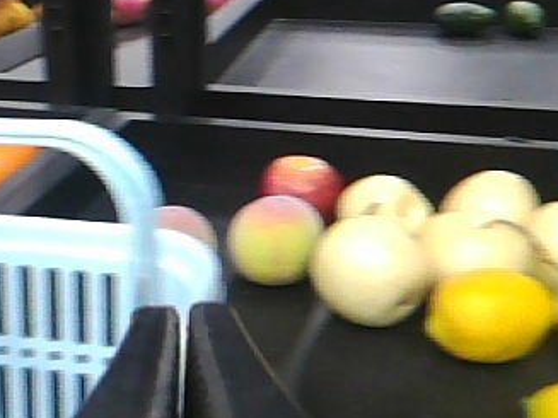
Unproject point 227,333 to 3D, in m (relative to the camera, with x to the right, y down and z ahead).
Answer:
(-0.007, 0.016, 0.107)

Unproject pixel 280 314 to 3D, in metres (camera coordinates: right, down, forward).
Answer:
(0.000, 0.084, 0.679)

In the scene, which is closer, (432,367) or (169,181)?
(432,367)

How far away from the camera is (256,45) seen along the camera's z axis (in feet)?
4.69

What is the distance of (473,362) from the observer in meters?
0.63

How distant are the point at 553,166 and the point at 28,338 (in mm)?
547

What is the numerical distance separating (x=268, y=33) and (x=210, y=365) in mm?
1447

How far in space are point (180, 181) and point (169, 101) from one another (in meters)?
0.09

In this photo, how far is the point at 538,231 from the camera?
0.69 metres

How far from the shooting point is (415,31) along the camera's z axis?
5.015 feet

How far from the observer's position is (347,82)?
48.80 inches

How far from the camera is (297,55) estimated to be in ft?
4.51

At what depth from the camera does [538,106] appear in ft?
3.03

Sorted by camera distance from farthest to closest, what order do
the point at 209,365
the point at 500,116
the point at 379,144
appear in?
the point at 500,116, the point at 379,144, the point at 209,365

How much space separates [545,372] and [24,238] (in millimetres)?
371

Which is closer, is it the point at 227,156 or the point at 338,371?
the point at 338,371

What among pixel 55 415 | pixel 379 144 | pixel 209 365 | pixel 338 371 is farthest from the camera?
pixel 379 144

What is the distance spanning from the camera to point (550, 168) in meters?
0.83

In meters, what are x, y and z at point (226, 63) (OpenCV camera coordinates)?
(-0.079, -0.217, 1.251)

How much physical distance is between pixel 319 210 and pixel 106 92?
0.35 meters

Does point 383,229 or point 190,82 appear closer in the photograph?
point 383,229

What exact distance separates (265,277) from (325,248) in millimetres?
72

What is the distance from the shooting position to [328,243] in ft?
2.14
